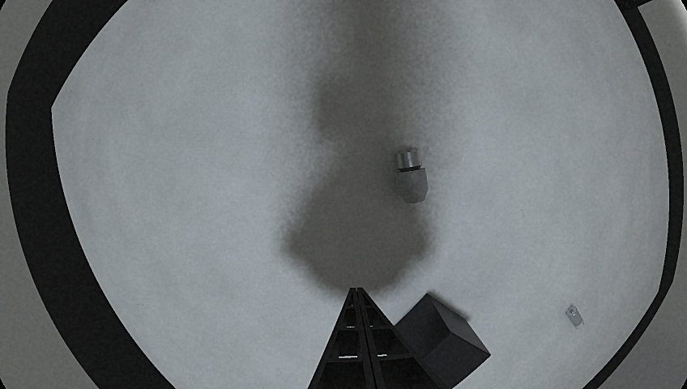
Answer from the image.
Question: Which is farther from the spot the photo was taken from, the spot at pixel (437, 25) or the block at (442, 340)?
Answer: spot at pixel (437, 25)

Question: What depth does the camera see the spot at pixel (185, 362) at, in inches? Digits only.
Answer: 7.4

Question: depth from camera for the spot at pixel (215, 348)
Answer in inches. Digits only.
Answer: 7.2

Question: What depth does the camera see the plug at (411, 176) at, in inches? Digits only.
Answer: 5.6

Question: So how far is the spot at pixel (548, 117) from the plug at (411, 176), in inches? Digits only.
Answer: 6.1

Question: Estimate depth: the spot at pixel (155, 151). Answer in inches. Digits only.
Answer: 6.3

